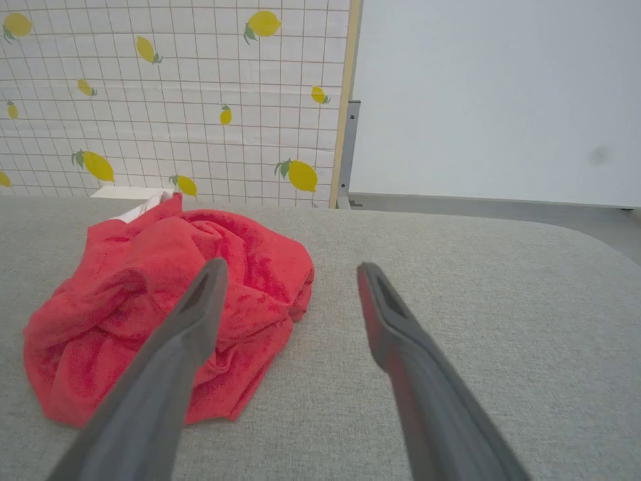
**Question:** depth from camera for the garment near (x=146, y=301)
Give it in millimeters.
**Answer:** 174 millimeters

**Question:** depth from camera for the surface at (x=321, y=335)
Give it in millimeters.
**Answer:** 240 millimeters

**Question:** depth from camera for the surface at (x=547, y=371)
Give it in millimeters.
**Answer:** 240 millimeters

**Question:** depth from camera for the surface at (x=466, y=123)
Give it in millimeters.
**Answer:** 1017 millimeters

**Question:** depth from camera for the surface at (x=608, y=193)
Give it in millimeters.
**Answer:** 1152 millimeters

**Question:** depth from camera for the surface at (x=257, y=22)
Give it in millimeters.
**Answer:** 714 millimeters

